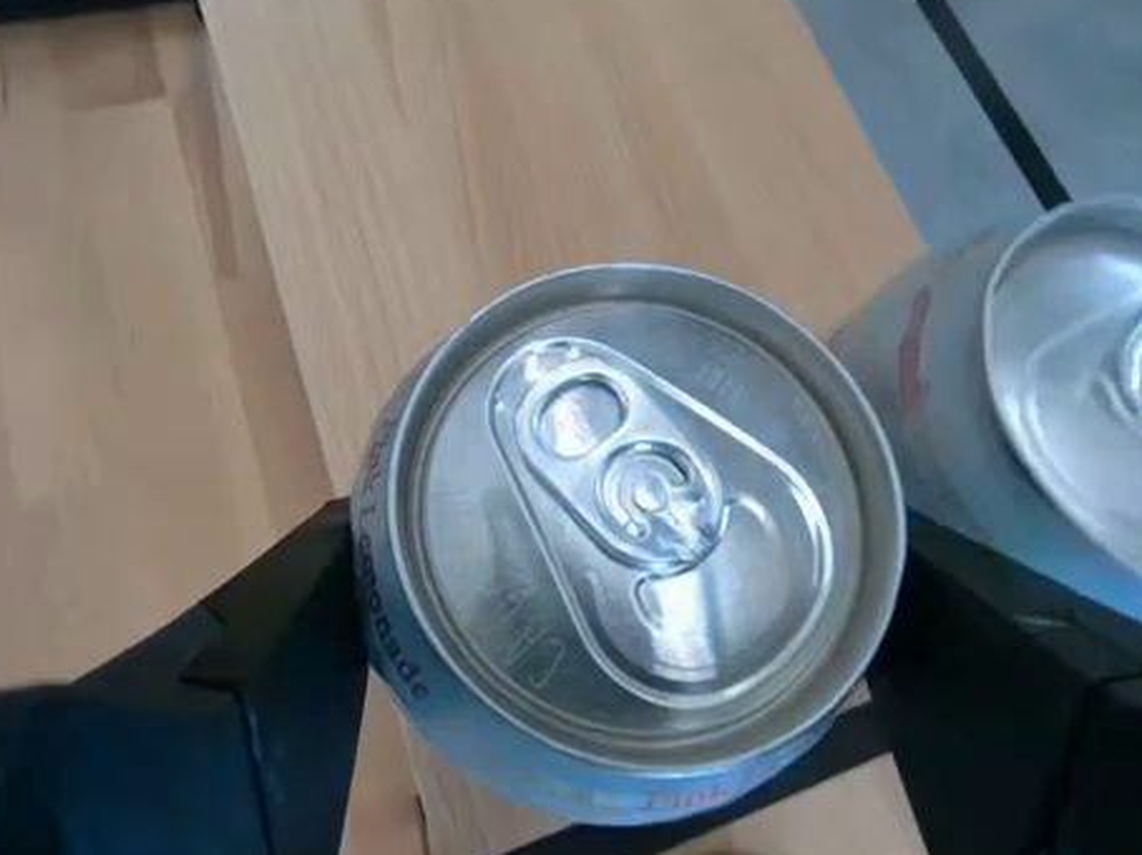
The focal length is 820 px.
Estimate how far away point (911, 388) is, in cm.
10.7
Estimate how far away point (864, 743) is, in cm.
17.2
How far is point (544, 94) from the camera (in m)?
0.25
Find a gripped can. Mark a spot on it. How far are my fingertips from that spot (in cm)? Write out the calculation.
Where the fingertips would meet: pixel (609, 554), depth: about 10.9 cm
Gripped can: pixel (627, 511), depth: about 8.0 cm
Forward = object depth - fingertip depth = 8.0 - 10.9 = -2.9 cm
Right of the fingertips: about -0.1 cm
Down from the fingertips: about -0.9 cm
Straight-line distance = sqrt(forward^2 + right^2 + down^2) = sqrt((-2.9)^2 + (-0.1)^2 + (-0.9)^2) = 3.0 cm
